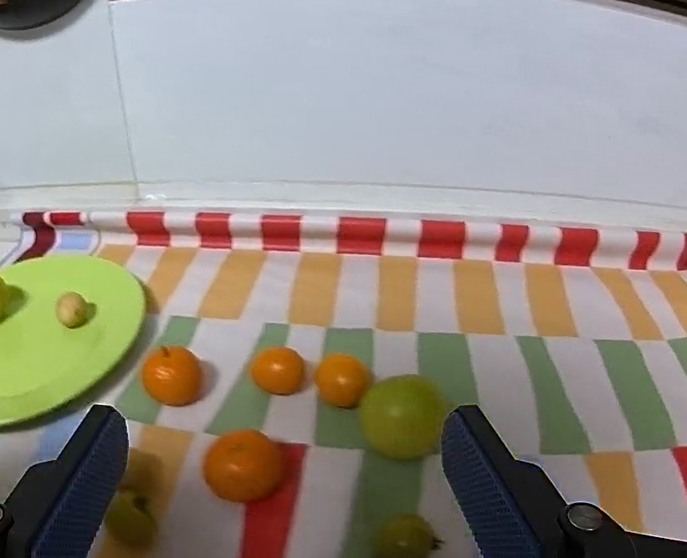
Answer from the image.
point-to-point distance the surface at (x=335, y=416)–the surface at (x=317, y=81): 0.278 m
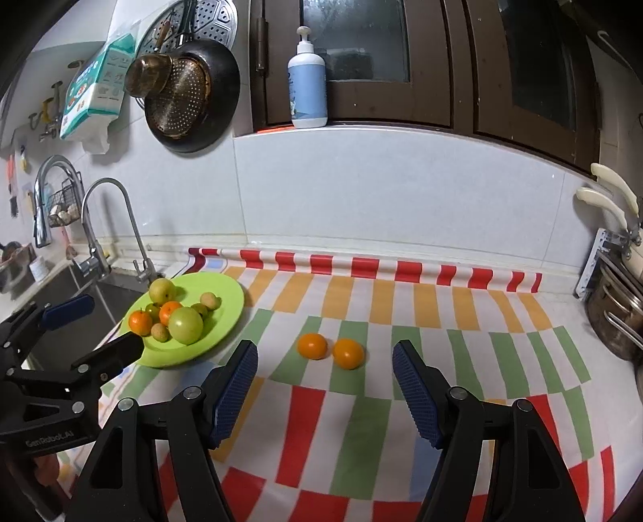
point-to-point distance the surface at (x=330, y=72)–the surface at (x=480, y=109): 0.274 m
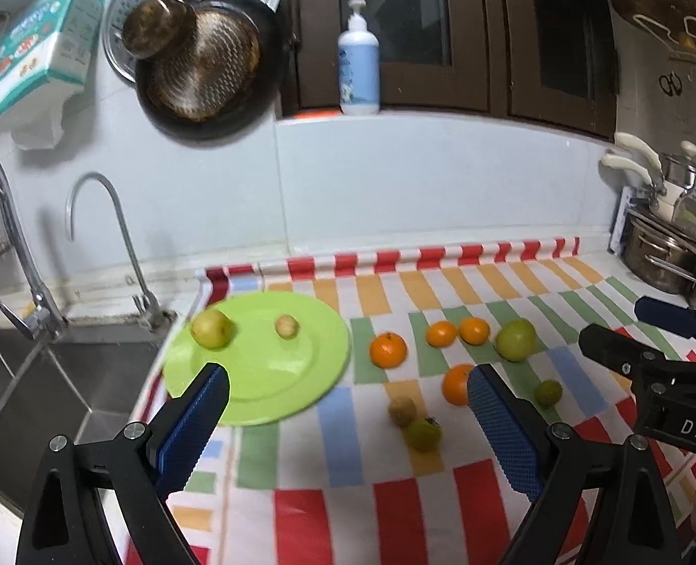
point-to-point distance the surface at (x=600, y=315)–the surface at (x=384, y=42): 0.560 m
